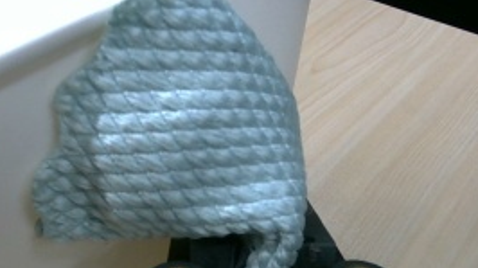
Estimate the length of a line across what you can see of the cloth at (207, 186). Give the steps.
Real span ≈ 5.5 cm
Opposite edges: (33, 201), (304, 179)
Span in pixels = sqrt((304 - 33)^2 + (201 - 179)^2) = 272 px
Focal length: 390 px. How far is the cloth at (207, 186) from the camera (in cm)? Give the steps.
Depth = focal length * real span / span in pixels = 390 * 5.5 / 272 = 7.9 cm
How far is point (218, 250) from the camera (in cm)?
8.1
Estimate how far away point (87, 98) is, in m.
0.069
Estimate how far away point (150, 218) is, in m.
0.079
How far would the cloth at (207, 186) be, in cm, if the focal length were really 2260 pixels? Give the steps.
Depth = focal length * real span / span in pixels = 2260 * 5.5 / 272 = 45.7 cm
